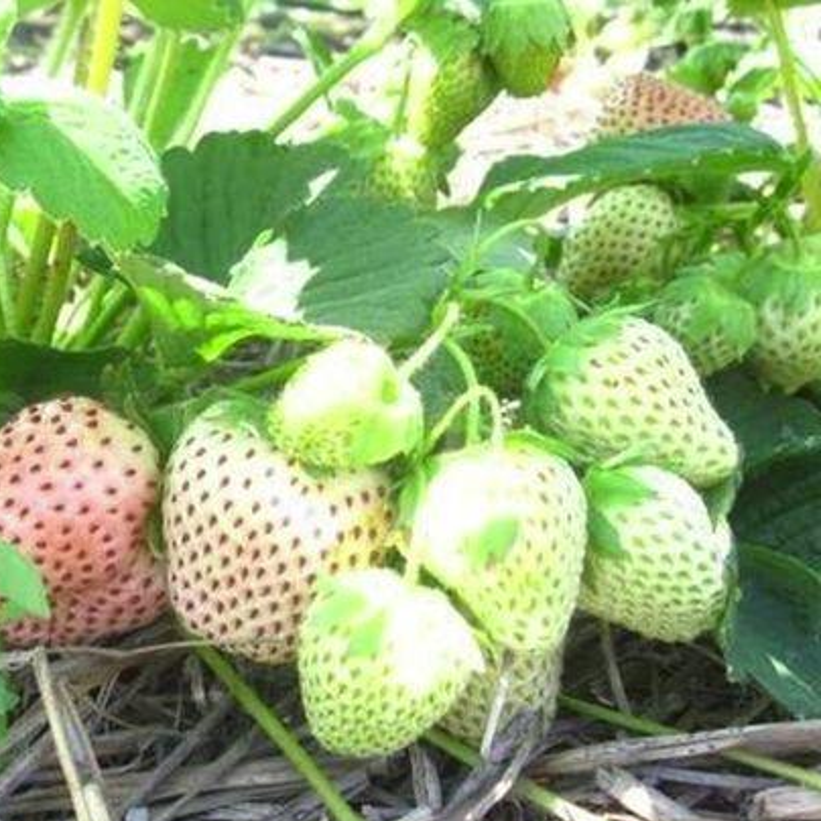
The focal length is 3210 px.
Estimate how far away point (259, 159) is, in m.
0.46
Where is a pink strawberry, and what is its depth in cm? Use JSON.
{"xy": [70, 521], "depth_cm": 42.0}
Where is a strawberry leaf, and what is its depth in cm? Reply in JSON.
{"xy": [78, 165], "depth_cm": 40.0}
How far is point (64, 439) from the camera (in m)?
0.42
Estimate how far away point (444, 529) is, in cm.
39.2
